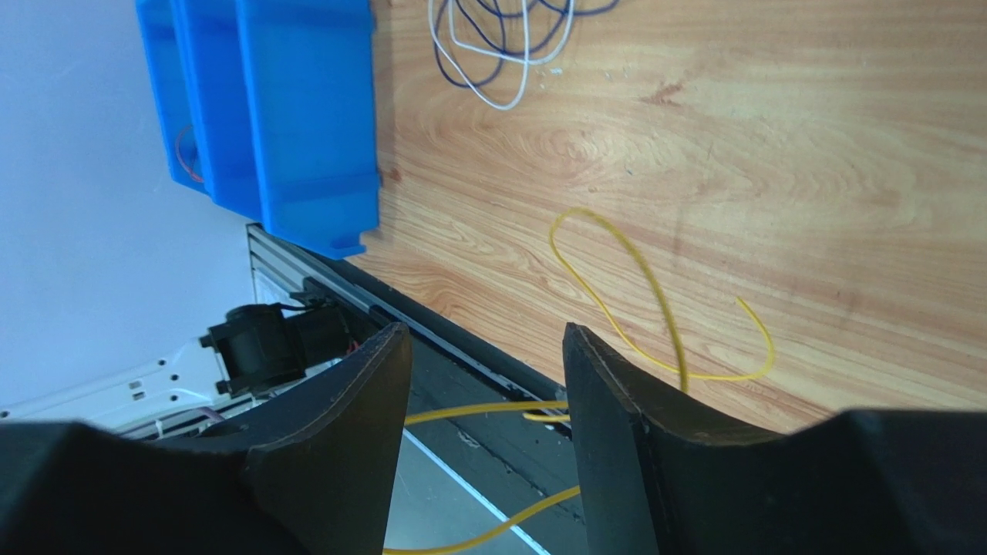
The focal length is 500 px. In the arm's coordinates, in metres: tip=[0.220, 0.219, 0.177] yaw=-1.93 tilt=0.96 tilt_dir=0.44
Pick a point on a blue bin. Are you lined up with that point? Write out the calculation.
Blue bin: pixel (268, 74)
Spot straight below the gripper: (715, 246)
Error right in the image ≈ -0.305 m
Error up in the image ≈ 0.106 m
Image right, in the arm's axes = (cos(yaw), sin(yaw)) = (cos(-1.93), sin(-1.93)) = (-0.352, -0.936)
Image up, in the arm's axes = (-sin(yaw), cos(yaw)) = (0.936, -0.352)
Move = error right × image right + error up × image up = -0.305 × (-0.352, -0.936) + 0.106 × (0.936, -0.352) = (0.207, 0.248) m
Goal = tip + move = (0.220, 0.219) + (0.207, 0.248) = (0.427, 0.467) m
Length of the move = √(0.207² + 0.248²) = 0.323 m
Lined up (within 0.02 m)? 0.323 ≥ 0.02, so no
